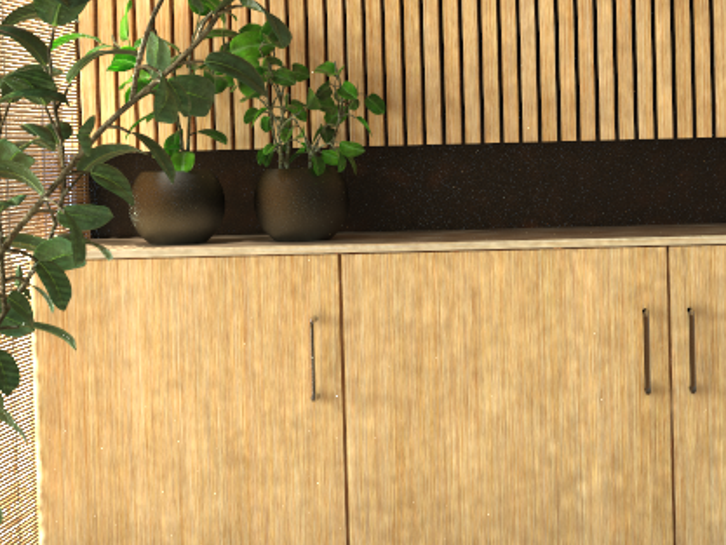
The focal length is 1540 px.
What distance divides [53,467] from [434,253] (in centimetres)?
167

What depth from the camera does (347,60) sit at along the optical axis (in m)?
6.63

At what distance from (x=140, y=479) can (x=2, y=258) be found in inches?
71.6

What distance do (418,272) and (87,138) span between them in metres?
2.20

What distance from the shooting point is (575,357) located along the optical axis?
579 cm

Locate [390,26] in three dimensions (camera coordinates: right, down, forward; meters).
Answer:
(0.11, -1.02, 6.39)

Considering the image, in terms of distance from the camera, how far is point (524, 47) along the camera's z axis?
20.7ft

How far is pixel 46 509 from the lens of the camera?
613 cm

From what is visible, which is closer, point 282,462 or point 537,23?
point 282,462

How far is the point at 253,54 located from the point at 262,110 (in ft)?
0.75

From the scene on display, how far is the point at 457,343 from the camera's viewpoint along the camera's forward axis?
585cm

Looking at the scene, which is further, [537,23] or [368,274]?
[537,23]

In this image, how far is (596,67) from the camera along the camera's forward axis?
647cm

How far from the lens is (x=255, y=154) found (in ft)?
22.1

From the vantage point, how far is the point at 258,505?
601cm

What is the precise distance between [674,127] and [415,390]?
164 centimetres

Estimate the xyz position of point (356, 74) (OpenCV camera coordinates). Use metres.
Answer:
(-0.03, -0.82, 6.43)

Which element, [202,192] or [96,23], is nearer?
[202,192]

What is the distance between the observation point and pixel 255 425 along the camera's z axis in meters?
5.99

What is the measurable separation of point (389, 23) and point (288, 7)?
1.67 ft

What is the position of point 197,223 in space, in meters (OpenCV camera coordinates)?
(-0.64, -0.19, 6.14)
